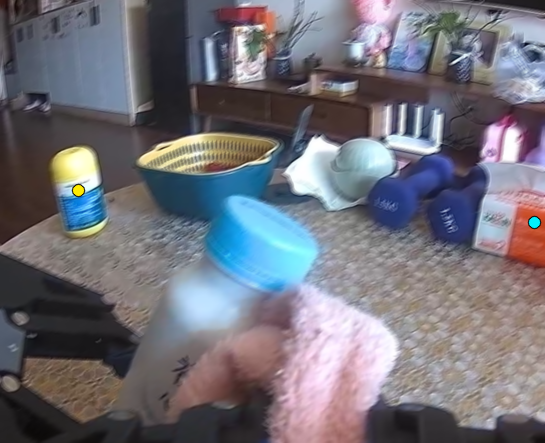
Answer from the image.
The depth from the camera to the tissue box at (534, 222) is 470 millimeters.
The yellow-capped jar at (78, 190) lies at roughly 568 millimeters from the camera.
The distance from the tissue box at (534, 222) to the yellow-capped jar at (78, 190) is 547 millimeters.
